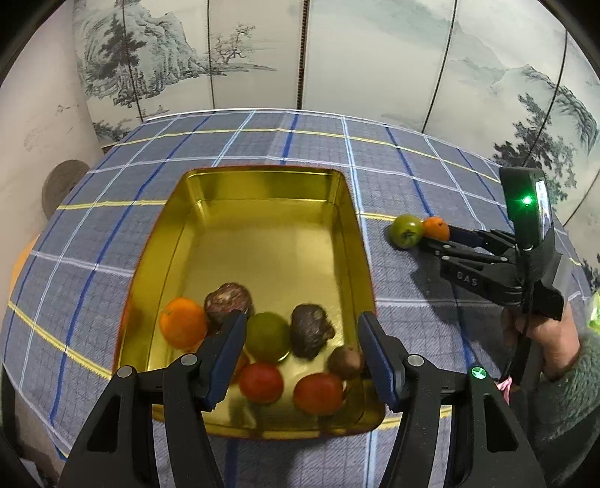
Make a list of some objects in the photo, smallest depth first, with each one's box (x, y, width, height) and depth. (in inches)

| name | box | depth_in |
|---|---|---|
| orange fruit | [293, 372, 51, 44] | 5.0 |
| orange fruit | [239, 363, 45, 41] | 5.0 |
| orange fruit | [159, 297, 48, 53] | 5.6 |
| dark brown mushroom | [327, 345, 37, 35] | 5.6 |
| green fruit | [245, 312, 46, 52] | 5.7 |
| dark brown mushroom | [290, 304, 45, 56] | 5.7 |
| dark brown mushroom | [204, 283, 50, 47] | 6.4 |
| gold metal tray | [114, 166, 271, 273] | 9.3 |

